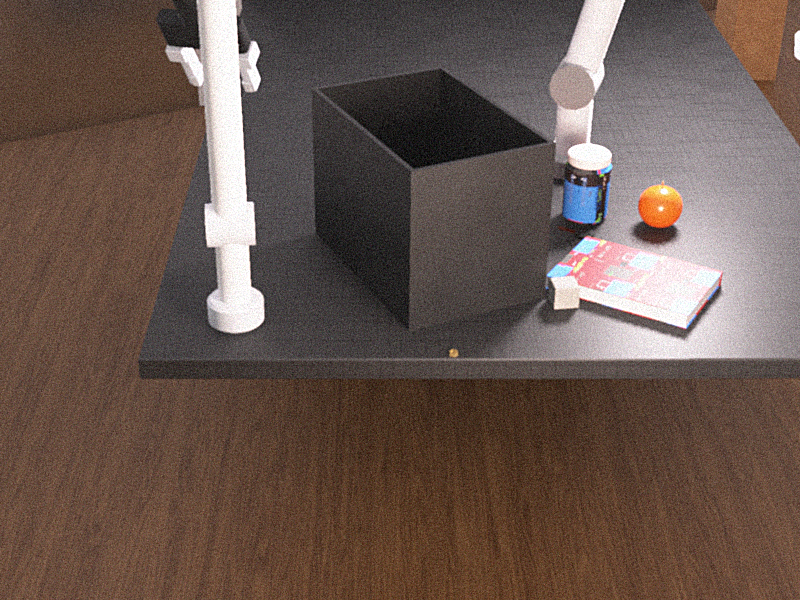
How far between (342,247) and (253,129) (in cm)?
49.5

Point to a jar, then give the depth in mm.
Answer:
[586,184], 1861 mm

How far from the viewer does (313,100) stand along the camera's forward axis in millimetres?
1763

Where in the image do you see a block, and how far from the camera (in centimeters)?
(564, 292), 167.7 centimeters

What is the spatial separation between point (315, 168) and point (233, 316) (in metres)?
0.298

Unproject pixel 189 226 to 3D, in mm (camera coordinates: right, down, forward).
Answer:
(-305, -106, 1884)

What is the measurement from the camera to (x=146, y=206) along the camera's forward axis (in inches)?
135.43

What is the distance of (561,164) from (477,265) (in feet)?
1.439

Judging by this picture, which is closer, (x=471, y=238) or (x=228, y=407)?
(x=471, y=238)

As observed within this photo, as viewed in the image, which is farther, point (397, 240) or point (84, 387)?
point (84, 387)

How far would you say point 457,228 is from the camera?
159.7 centimetres

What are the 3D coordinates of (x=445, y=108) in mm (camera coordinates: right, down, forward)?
(64, -271, 1843)

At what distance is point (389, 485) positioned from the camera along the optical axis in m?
2.431

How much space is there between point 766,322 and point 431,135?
542 millimetres

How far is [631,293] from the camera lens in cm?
168.6

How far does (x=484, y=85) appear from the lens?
93.90 inches

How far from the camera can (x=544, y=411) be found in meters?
2.643

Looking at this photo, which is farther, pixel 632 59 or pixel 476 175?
pixel 632 59

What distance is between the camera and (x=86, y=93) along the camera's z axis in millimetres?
3848
